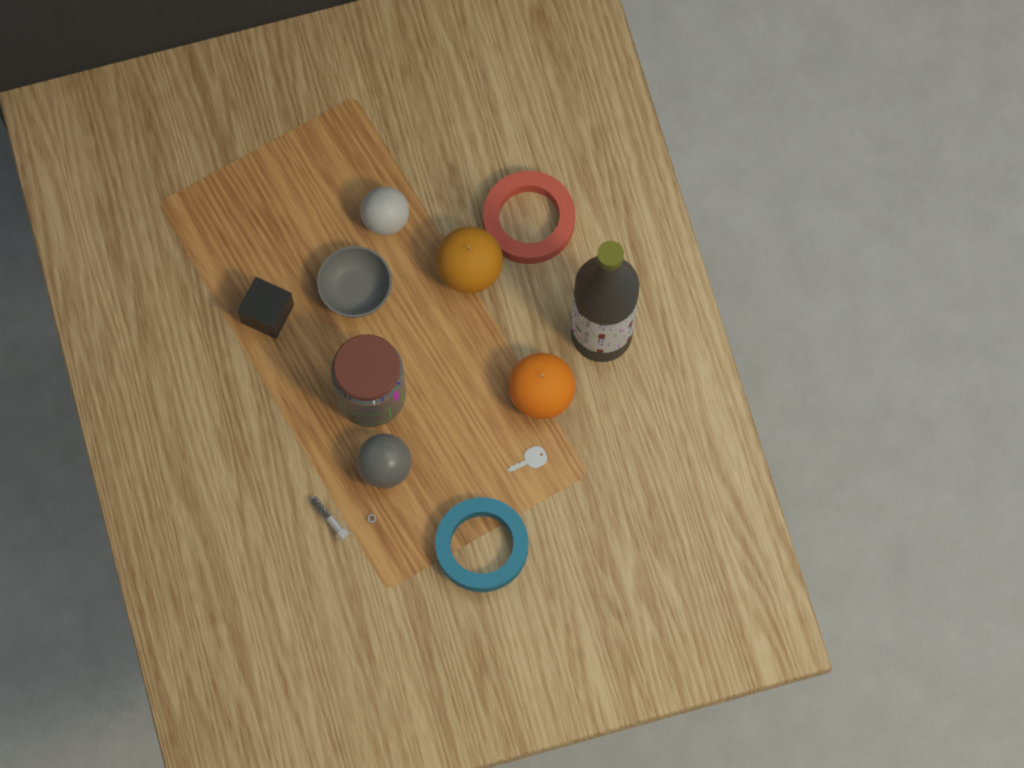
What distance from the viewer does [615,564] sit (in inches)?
135.20

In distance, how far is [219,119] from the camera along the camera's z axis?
11.792 feet

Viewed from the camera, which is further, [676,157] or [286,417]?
[676,157]

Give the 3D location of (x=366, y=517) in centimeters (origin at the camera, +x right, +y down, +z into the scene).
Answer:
(-17.6, 16.1, 344.8)

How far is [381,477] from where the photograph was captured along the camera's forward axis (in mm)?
3407

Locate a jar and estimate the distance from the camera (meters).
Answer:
(368,380), 3.370 meters

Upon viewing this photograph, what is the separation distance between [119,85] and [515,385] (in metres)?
0.651

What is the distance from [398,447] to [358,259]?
0.865ft

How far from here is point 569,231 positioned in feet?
11.575

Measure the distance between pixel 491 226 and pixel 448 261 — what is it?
0.092 meters

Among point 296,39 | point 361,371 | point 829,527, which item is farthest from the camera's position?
point 829,527

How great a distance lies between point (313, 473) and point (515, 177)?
448mm

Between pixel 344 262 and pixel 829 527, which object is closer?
pixel 344 262

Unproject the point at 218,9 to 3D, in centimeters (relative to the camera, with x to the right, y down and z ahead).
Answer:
(-36.6, -46.7, 355.7)

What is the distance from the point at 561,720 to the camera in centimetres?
338.0

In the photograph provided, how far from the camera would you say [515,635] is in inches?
134.22

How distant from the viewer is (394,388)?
338.5 cm

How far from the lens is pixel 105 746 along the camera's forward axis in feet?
14.041

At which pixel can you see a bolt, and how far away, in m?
(331,520), 3.435 m
